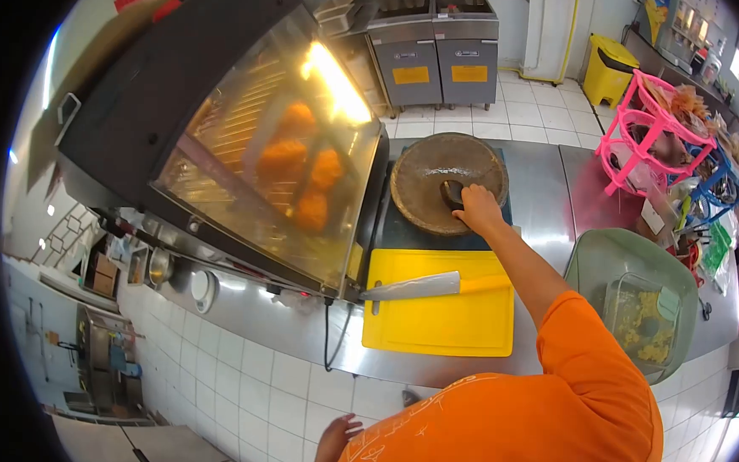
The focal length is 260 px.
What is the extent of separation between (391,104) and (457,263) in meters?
1.655

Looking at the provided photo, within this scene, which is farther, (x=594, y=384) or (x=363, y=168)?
(x=363, y=168)

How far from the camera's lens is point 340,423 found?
44.4cm

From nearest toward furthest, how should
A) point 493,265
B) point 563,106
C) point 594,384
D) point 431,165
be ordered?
point 594,384 < point 493,265 < point 431,165 < point 563,106

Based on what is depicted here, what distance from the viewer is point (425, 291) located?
22.37 inches

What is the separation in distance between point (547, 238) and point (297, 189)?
1.884ft

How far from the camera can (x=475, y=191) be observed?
1.662ft

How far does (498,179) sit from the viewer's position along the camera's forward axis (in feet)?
1.857

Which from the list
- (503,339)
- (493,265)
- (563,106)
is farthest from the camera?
(563,106)

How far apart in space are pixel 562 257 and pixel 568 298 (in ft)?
0.967

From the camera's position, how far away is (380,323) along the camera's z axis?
0.587 meters

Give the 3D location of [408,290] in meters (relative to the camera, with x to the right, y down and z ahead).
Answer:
(0.089, 0.137, 0.588)

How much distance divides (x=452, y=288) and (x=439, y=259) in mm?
78

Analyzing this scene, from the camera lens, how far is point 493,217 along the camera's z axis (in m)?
0.463

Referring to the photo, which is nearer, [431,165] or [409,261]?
[409,261]

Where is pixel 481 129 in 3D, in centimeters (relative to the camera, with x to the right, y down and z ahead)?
(83.2, -78.0, 172.7)

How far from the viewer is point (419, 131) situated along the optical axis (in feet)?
6.213

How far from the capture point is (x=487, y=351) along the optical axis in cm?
47.9

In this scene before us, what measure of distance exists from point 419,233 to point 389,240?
0.081 meters

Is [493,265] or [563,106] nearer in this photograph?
[493,265]

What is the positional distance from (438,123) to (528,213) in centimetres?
153.5

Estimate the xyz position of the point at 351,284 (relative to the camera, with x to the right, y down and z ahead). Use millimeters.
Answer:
(-41, 119, 573)

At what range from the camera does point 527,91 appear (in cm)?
173.8
